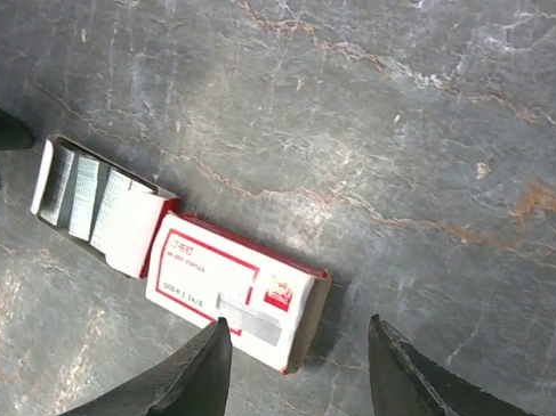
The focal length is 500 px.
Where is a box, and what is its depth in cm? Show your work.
Position in the image: (219, 276)
Endpoints: (150, 258), (317, 328)
Size in the image = sqrt((317 - 150)**2 + (328 - 258)**2) = 181 px
Real size ~ 7.1 cm
Distance = focal length * real size / size in the image = 500 * 7.1 / 181 = 19.6 cm
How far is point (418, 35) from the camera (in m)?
0.16
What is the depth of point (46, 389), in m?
0.26
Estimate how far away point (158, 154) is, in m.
0.21
